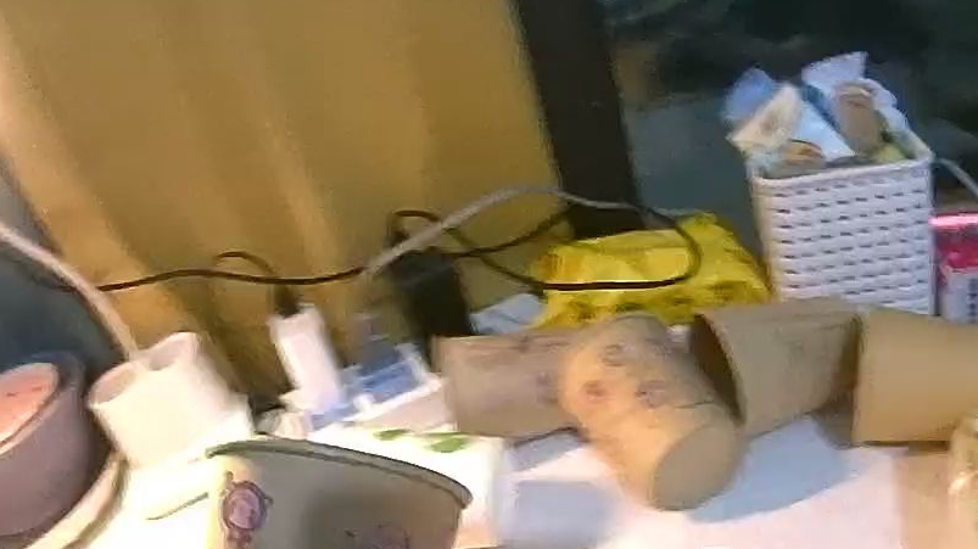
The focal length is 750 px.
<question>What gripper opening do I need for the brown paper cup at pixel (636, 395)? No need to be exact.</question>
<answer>Approximately 0.06 m.</answer>
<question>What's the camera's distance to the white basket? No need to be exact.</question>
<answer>Approximately 0.38 m.</answer>
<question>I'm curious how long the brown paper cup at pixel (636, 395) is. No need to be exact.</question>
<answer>Approximately 0.10 m.</answer>
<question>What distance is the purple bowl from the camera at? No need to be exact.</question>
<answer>Approximately 0.39 m.</answer>
